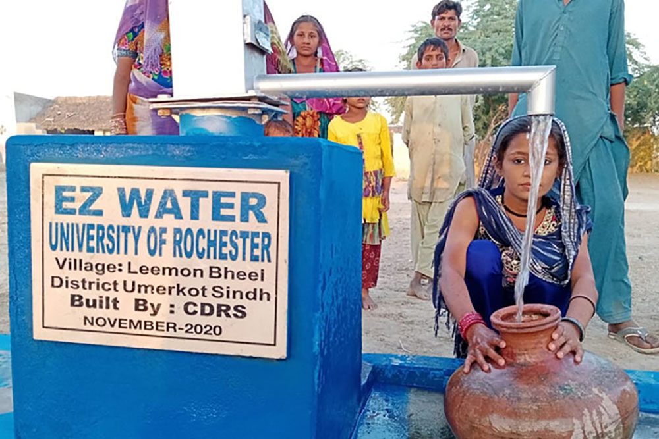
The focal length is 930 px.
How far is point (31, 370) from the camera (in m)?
2.23
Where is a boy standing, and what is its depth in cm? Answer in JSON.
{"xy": [434, 162], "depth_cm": 494.2}
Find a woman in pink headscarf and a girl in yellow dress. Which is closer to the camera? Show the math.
Woman in pink headscarf: at (311, 61), depth ≈ 414.4 cm
Girl in yellow dress: at (375, 180), depth ≈ 464.7 cm
Depths: 414.4 < 464.7
Closer: woman in pink headscarf
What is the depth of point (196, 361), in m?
2.18
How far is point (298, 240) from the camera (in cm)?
213.6
